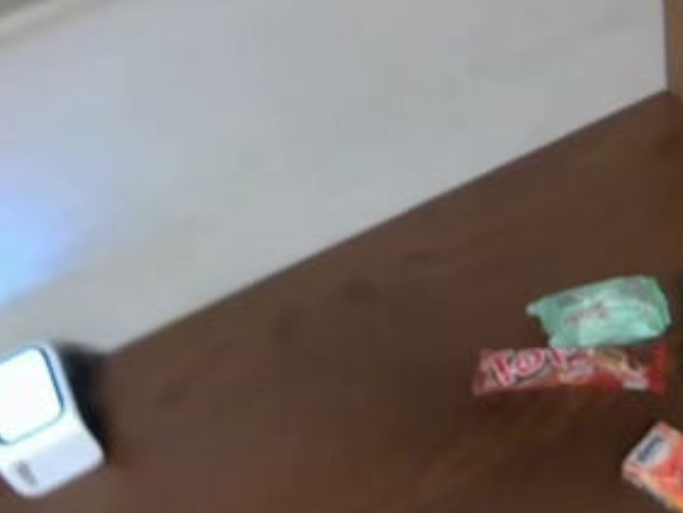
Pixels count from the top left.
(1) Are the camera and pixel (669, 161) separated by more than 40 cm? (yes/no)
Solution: Yes.
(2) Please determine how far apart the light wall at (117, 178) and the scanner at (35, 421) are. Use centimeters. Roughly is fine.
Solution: 24 cm.
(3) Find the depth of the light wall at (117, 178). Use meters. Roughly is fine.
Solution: 0.77 m.
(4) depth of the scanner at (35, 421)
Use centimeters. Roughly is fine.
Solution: 76 cm.
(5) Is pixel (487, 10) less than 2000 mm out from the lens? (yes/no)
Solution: Yes.
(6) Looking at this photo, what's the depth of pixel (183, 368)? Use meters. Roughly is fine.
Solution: 0.85 m.
